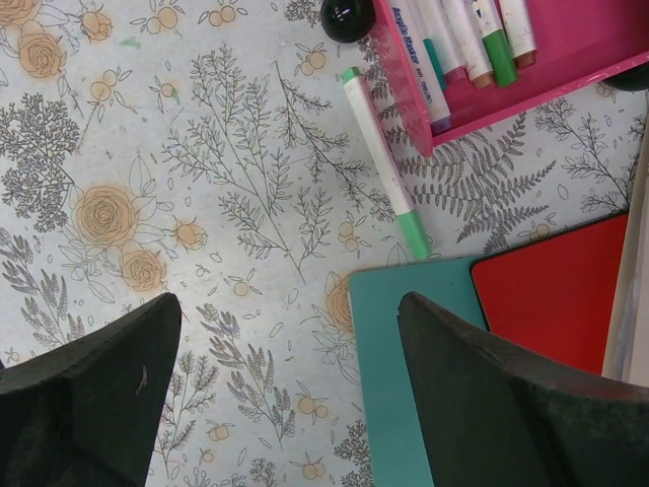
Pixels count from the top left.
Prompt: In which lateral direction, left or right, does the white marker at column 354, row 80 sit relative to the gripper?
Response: right

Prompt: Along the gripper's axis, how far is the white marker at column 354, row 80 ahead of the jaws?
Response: about 158 mm

